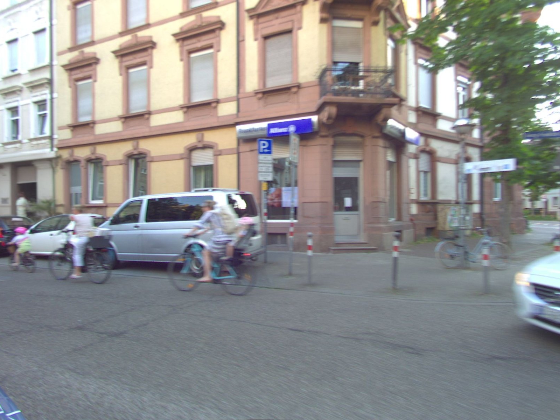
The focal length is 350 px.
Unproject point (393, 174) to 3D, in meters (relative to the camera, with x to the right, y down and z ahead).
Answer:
(4.35, -1.35, 13.73)

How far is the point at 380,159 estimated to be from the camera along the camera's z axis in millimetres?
11760

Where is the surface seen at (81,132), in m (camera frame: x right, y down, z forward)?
(-9.45, -3.55, 16.09)

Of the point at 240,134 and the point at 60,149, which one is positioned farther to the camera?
the point at 60,149

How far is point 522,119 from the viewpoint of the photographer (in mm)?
9602

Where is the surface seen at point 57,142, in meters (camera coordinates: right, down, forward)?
(-11.03, -3.23, 16.77)

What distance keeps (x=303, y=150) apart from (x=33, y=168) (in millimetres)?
14803

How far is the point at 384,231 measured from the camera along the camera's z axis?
11.6 m

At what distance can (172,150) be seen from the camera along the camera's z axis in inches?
551

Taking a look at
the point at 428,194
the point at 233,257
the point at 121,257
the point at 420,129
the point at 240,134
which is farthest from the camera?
the point at 428,194

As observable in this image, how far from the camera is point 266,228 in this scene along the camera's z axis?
590 centimetres

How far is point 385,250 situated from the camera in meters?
11.5

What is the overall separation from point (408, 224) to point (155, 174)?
10.4 metres

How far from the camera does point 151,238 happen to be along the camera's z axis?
8.35 meters

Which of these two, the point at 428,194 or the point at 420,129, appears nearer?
the point at 420,129

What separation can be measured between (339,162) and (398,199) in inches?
129

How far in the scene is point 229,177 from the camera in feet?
42.5

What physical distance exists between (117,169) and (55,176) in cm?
432

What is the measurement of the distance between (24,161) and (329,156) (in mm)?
16471

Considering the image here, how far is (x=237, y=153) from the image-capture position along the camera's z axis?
12810 millimetres

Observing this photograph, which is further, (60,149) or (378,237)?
(60,149)

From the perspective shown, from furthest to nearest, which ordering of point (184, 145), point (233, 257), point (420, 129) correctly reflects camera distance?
point (420, 129) → point (184, 145) → point (233, 257)

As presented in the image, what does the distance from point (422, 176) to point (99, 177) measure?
49.7 feet
